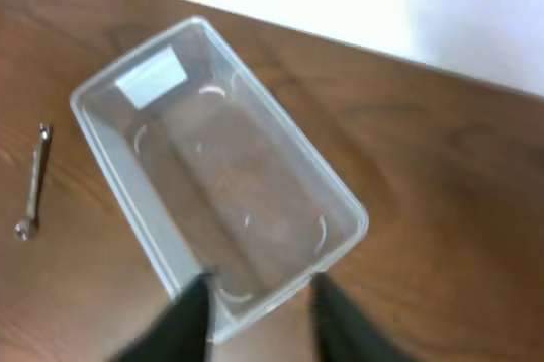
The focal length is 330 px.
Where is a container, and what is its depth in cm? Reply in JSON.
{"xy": [242, 209], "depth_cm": 40.5}
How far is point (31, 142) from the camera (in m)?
0.478
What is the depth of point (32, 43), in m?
0.542
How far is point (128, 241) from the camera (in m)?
0.410
